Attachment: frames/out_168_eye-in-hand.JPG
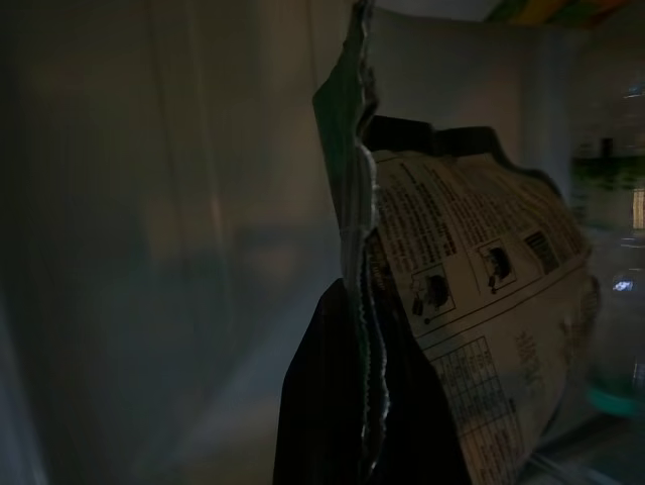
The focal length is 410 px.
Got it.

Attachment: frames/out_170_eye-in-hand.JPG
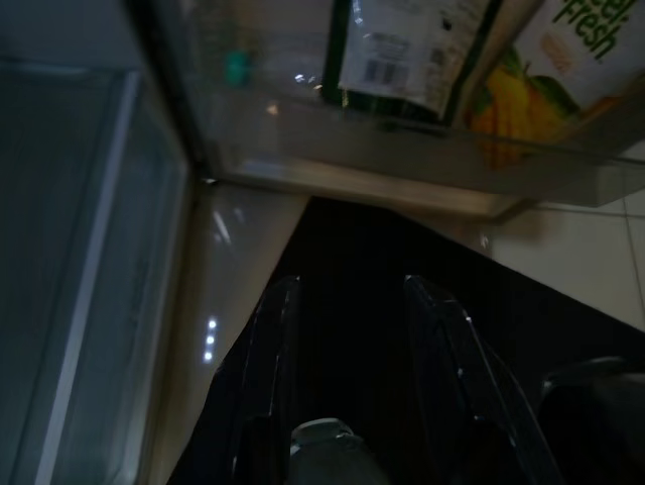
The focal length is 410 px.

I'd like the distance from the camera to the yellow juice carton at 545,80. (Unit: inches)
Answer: Approx. 12.7 inches.
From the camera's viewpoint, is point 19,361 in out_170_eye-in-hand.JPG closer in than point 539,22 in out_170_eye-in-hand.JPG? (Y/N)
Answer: N.
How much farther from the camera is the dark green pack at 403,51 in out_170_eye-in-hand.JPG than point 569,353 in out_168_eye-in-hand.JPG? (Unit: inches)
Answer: 6.5 inches.
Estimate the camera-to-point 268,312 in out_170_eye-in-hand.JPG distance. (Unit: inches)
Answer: Approx. 3.4 inches.
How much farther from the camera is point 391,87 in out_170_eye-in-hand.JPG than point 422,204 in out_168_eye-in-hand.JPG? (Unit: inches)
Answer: 7.7 inches.
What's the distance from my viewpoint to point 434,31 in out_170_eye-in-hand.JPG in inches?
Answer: Approx. 11.9 inches.
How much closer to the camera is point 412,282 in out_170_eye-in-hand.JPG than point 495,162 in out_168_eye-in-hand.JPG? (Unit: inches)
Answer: 2.4 inches.
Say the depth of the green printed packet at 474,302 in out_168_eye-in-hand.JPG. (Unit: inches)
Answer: Approx. 4.5 inches.
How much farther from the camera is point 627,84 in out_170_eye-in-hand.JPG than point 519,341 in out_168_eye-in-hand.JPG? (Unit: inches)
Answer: 6.3 inches.
